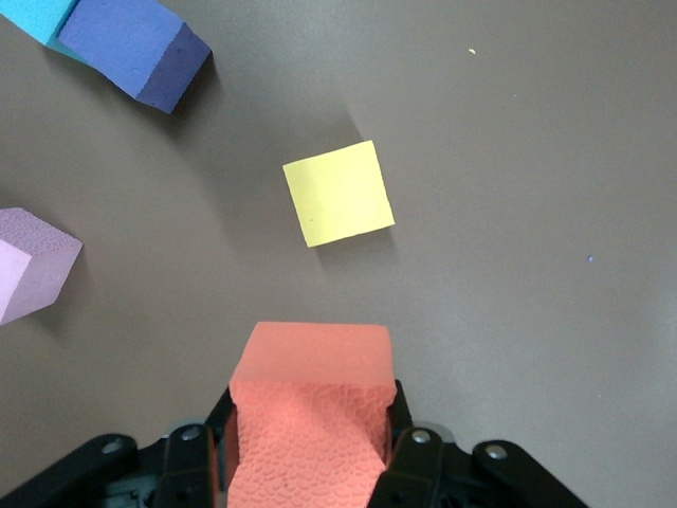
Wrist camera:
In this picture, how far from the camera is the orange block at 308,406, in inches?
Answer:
5.2 inches
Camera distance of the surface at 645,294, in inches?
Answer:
13.8 inches
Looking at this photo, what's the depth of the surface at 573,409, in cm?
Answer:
37.2 centimetres
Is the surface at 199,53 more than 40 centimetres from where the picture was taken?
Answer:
No
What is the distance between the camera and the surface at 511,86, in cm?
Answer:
32.1 centimetres
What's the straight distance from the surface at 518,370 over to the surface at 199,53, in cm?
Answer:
37.3 centimetres
